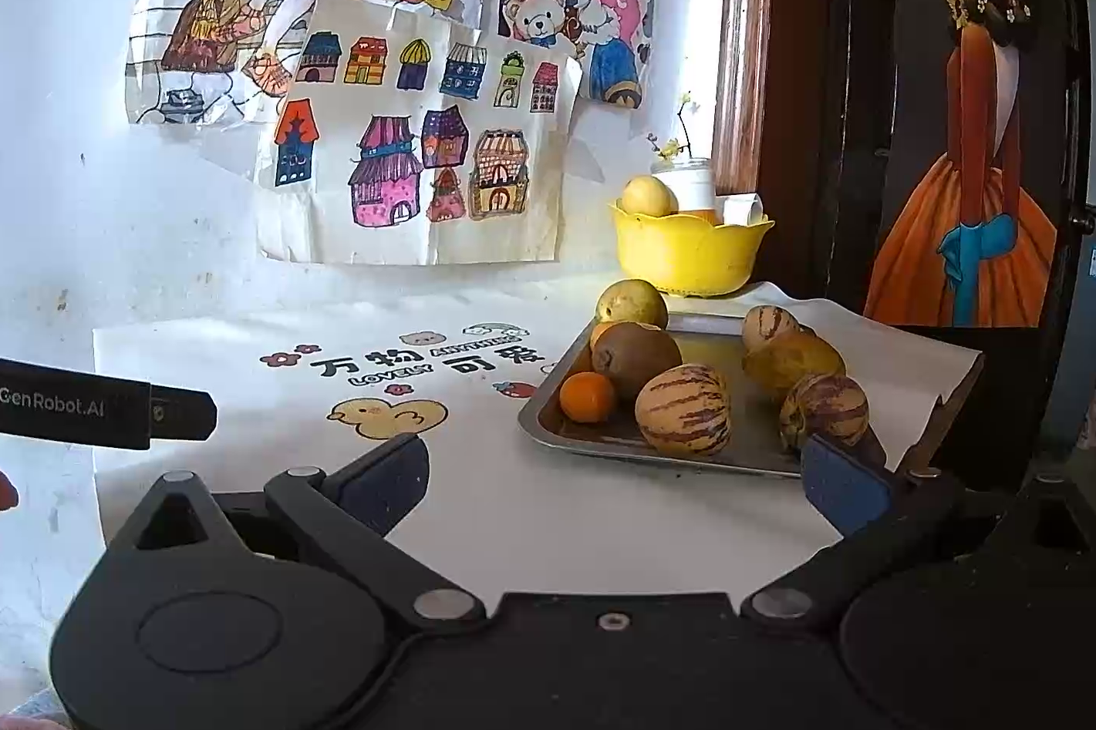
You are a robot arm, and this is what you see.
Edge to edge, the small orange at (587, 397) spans 0.034 m.
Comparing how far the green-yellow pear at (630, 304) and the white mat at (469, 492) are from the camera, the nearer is the white mat.
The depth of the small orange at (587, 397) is 0.337 m.
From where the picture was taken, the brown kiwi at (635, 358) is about 0.362 m away.
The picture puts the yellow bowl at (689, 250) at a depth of 0.655 m.
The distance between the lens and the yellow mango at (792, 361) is 0.361 m.
